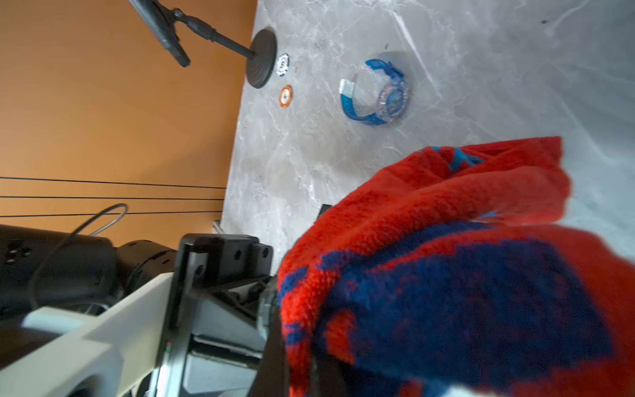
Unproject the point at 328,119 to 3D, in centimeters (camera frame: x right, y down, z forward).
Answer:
(2.8, -11.1, 35.6)

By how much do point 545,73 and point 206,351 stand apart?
308 mm

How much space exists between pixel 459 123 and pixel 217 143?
57.8 cm

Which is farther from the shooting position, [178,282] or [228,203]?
[228,203]

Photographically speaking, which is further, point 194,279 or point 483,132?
point 483,132

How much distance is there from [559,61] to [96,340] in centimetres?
33.3

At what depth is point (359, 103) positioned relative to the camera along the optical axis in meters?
0.313

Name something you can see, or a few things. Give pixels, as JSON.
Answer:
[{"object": "cloth", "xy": [446, 292]}]

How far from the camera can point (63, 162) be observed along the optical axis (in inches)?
17.75

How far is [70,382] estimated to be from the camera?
2.73 inches

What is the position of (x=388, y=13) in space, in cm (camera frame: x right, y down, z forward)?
(10.0, -21.7, 28.6)

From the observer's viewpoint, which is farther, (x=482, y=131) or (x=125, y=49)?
(x=125, y=49)

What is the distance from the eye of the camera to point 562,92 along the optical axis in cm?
17.4

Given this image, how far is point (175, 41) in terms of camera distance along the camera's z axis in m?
0.390

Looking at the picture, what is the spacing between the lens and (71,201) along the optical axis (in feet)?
1.570

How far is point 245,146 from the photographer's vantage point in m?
0.563

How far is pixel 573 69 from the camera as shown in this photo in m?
0.170

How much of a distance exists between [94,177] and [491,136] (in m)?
0.701
